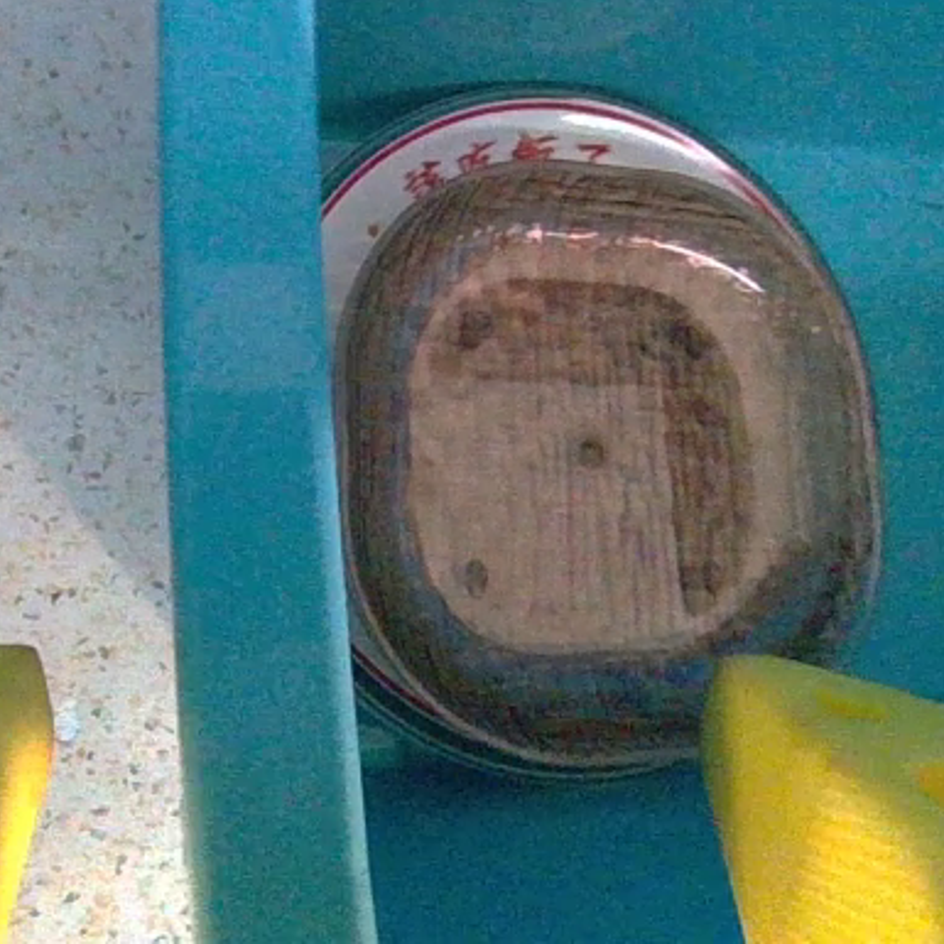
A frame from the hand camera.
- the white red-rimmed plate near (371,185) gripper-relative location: left: 0 cm; up: 0 cm; forward: 16 cm
